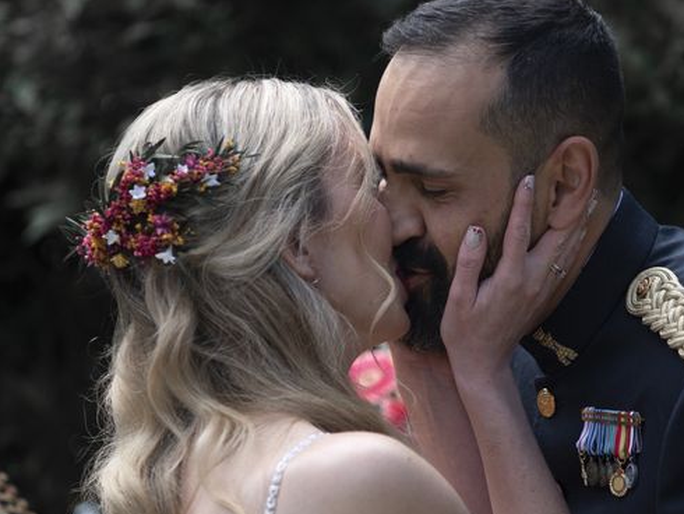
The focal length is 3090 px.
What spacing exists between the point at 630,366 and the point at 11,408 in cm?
601

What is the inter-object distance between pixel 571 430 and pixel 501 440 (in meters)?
0.30

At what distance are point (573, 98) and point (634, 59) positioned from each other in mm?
3954

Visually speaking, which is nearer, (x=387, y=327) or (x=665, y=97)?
(x=387, y=327)

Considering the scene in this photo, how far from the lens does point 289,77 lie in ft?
33.7

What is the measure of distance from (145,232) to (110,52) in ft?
14.9

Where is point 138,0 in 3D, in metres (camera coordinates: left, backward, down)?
(0.65, -9.91, -0.82)

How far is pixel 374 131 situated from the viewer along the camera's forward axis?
6.26 metres

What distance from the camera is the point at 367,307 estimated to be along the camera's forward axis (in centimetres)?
591

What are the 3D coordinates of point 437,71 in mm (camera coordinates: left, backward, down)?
(-185, -5986, -358)

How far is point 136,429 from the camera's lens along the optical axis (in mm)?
5742

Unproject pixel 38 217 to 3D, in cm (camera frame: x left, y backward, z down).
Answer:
(100, -1022, -13)

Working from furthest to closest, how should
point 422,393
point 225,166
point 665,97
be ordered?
point 665,97 → point 422,393 → point 225,166

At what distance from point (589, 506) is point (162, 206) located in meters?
1.02

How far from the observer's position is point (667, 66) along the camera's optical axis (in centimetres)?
1019

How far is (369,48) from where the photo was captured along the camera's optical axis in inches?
405

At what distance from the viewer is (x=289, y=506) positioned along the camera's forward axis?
5131 mm

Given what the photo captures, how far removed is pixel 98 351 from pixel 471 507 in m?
5.80

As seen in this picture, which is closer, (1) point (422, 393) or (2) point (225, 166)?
(2) point (225, 166)

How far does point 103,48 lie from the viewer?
1009 cm

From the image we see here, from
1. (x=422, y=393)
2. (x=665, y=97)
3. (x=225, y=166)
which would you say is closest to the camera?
(x=225, y=166)

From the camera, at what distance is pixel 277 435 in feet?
17.5
